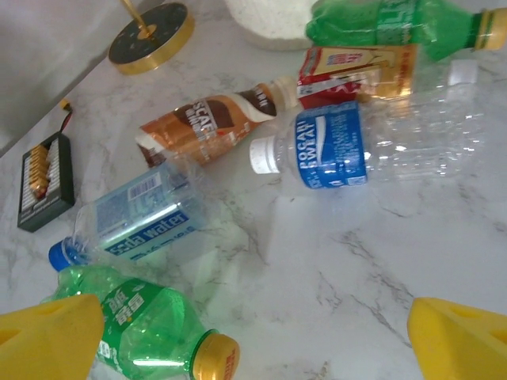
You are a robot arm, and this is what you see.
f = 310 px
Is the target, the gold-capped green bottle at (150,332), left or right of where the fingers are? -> Left for the gold-capped green bottle at (150,332).
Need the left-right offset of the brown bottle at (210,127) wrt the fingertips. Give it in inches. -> That's 1.7 in to the left.
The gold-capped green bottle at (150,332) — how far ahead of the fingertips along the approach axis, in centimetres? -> That'd be 7.1 cm.
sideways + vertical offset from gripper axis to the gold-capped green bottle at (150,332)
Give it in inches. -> Move 2.6 in to the left and 3.6 in down.
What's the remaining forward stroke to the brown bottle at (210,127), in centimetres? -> Still 21.5 cm.
